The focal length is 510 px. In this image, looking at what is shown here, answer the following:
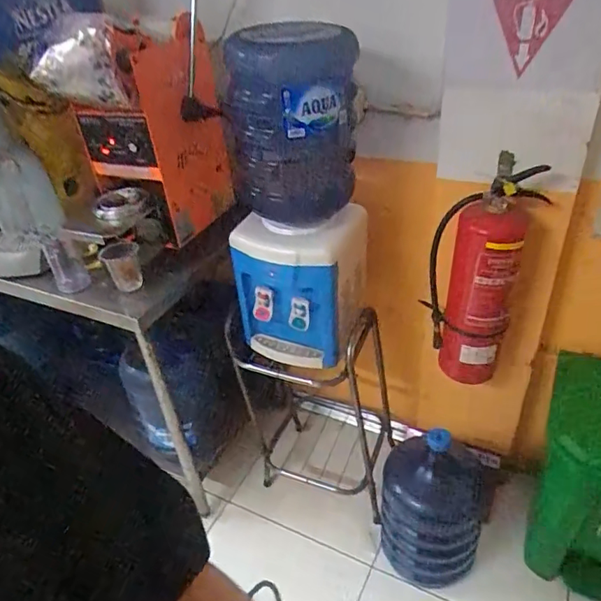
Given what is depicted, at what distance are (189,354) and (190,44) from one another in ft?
2.78

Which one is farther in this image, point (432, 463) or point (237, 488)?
point (237, 488)

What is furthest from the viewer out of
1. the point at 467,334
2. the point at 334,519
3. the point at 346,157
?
the point at 334,519

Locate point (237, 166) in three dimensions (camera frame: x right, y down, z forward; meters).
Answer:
(-0.158, -0.334, 1.264)

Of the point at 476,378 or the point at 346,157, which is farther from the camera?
the point at 476,378

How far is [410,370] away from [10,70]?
55.40 inches

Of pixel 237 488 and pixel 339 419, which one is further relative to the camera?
pixel 339 419

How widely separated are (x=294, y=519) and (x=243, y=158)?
109.5cm

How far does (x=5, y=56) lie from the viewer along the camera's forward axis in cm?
108.2

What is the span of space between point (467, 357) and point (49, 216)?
1075mm

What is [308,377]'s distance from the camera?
1356 mm

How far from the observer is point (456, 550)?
1.27 metres

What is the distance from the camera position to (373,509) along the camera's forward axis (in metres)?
1.49

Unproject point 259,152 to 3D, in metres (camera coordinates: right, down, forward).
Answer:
(-0.095, -0.344, 1.178)

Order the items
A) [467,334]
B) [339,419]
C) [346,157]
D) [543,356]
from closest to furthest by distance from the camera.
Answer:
[346,157] < [467,334] < [543,356] < [339,419]

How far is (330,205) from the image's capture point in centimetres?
121.6

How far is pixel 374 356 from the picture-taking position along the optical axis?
1609mm

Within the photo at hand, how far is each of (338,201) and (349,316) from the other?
406 millimetres

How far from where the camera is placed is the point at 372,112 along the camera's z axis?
1.42 meters

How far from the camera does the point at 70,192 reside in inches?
48.26

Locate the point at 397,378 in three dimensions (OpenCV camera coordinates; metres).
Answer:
(0.342, 0.275, 1.785)

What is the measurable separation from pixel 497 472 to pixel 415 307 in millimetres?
575

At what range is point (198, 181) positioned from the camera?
135.0 cm
